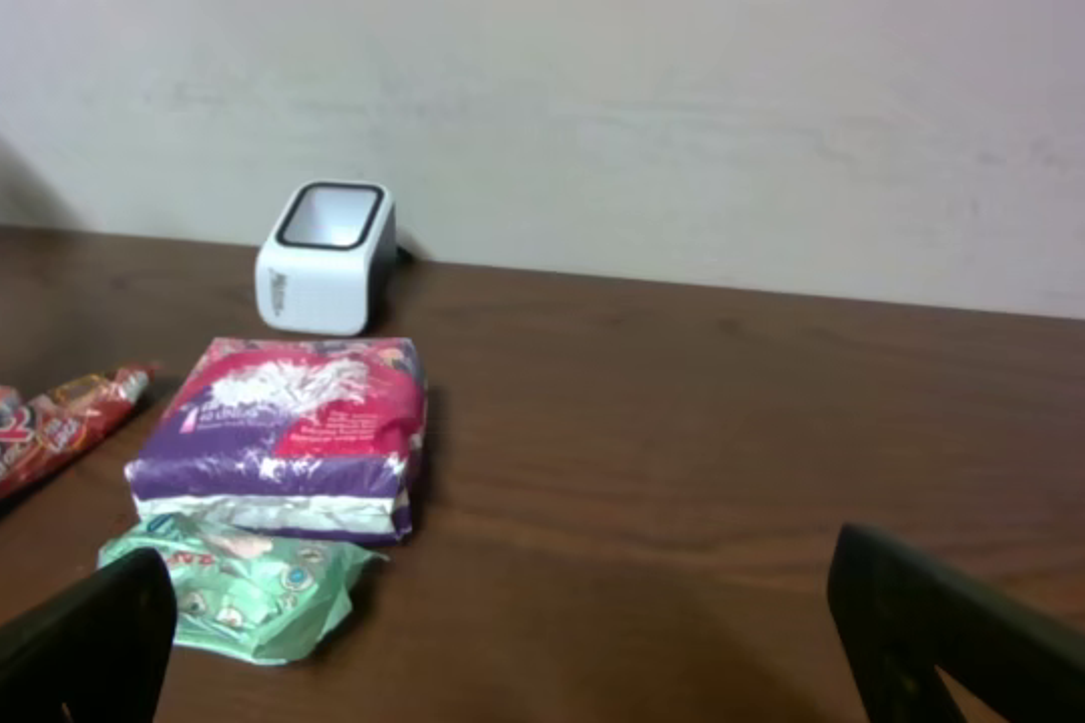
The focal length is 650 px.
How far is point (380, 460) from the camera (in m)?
0.297
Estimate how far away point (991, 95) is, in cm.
49.1
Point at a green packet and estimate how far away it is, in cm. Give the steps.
Position in the image: (262, 585)
Edge pixels: (224, 654), (244, 533)
Size in the image = sqrt((244 - 224)^2 + (654 - 533)^2) = 123 px
Real size: about 4.7 cm
Distance from the camera = focal length * real size / size in the image = 650 * 4.7 / 123 = 24.8 cm
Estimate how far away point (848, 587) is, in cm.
9.1
